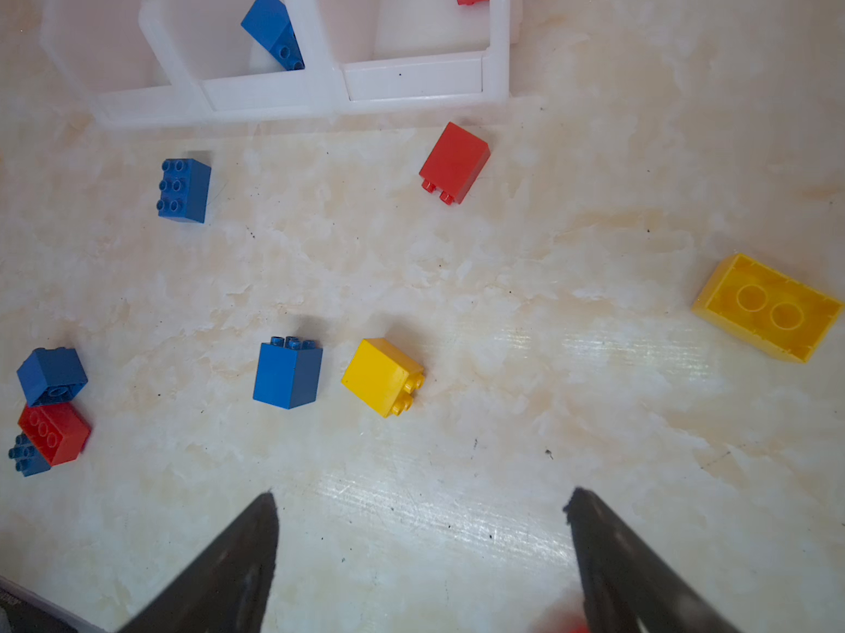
How far away is the blue square brick at <53, 378> from the hand's fingertips? (in inches) Reply in plain English.
Answer: About 16.5 inches straight-line.
How far away is the small red lego at <460, 153> from the hand's fingertips? (in inches) Reply in plain English.
Answer: About 8.2 inches straight-line.
How far away is the yellow brick at <769, 310> from the hand's fingertips? (in inches) Reply in plain English.
Answer: About 7.8 inches straight-line.
